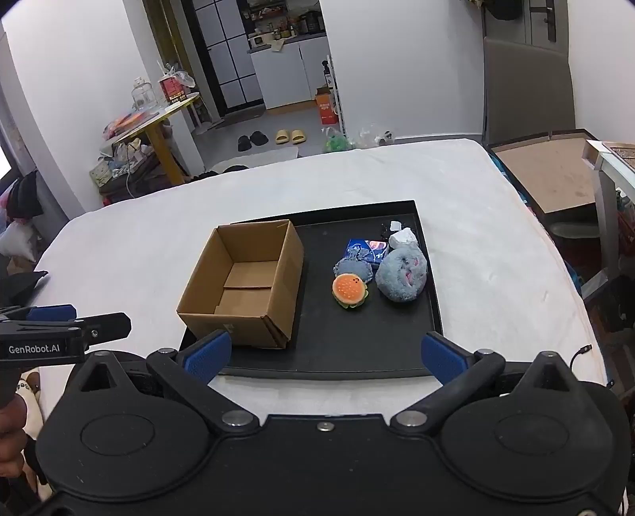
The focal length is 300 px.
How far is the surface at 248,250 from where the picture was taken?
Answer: Approximately 55.2cm
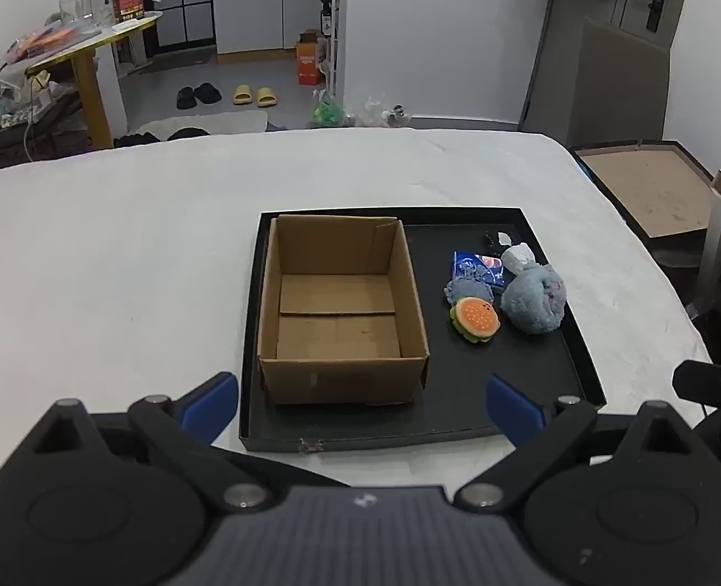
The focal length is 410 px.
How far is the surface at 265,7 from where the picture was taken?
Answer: Approximately 220.3cm
